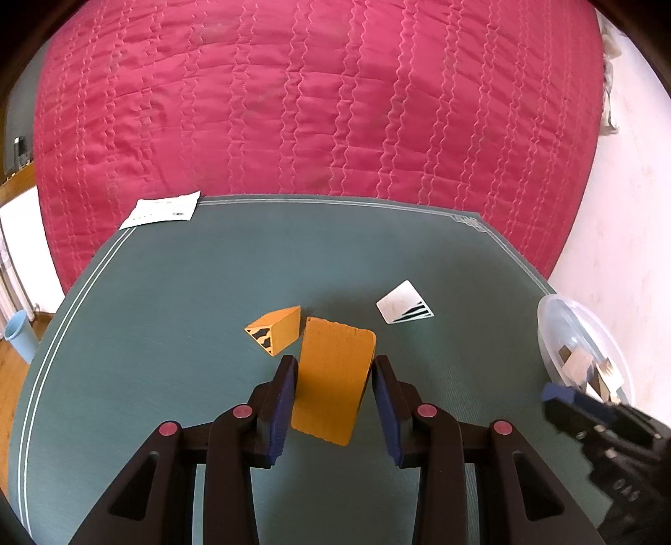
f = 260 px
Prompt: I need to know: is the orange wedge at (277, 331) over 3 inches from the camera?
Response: yes

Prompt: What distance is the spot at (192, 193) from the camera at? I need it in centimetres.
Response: 42.0 centimetres

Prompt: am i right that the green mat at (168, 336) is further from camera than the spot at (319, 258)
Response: no

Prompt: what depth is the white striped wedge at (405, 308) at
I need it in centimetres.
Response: 24.5 centimetres

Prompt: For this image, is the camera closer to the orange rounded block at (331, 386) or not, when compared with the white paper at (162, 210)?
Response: yes

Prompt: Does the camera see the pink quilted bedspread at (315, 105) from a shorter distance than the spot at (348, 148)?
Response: yes

